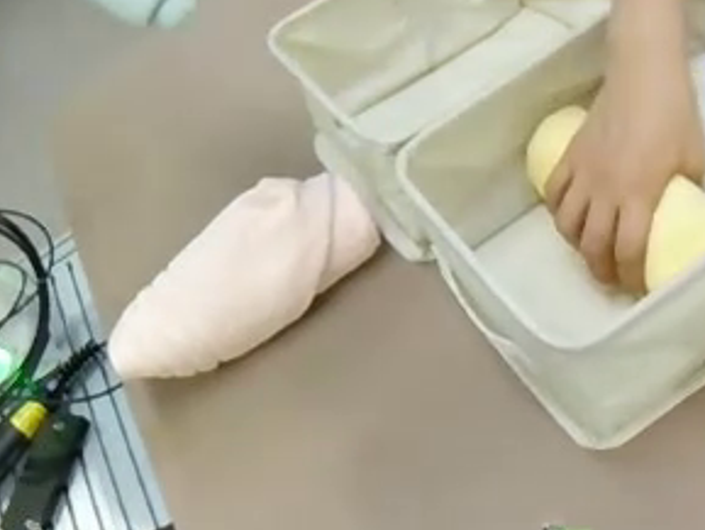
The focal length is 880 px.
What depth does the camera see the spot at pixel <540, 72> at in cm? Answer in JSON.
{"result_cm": 63.5}
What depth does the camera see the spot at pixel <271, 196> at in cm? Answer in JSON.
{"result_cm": 71.3}
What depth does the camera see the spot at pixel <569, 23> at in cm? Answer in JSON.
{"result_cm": 82.2}
